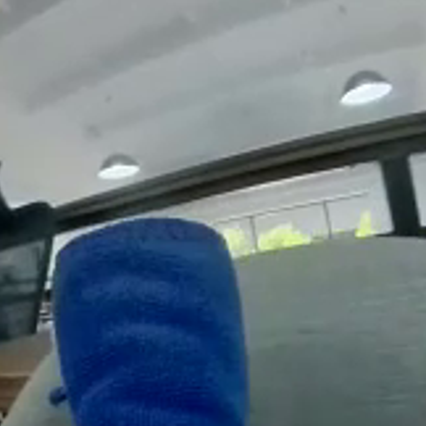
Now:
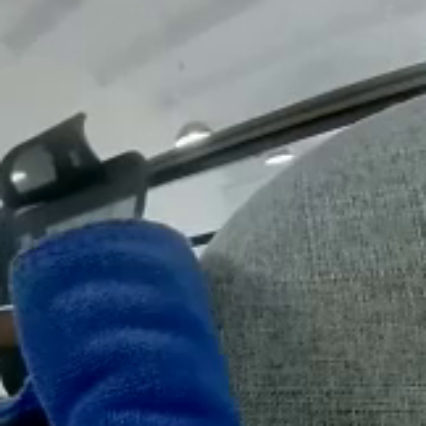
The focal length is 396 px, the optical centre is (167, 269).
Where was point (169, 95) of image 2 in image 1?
[94, 127]
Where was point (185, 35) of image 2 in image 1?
[114, 69]
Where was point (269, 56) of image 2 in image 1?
[194, 95]
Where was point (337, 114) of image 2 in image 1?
[230, 178]
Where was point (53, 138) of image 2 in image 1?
out of view
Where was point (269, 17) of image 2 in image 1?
[196, 58]
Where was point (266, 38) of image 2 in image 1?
[192, 78]
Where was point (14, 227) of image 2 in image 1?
out of view
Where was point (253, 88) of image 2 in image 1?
[177, 124]
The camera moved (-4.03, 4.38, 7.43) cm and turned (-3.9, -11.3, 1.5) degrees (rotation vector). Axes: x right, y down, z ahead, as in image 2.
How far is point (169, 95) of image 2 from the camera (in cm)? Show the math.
Same point in image 1: (94, 127)
Lens distortion: too large to triangulate
Estimated depth ≈ 558.6 cm
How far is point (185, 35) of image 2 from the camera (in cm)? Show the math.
Same point in image 1: (114, 69)
Lens distortion: too large to triangulate
Estimated depth ≈ 441.3 cm
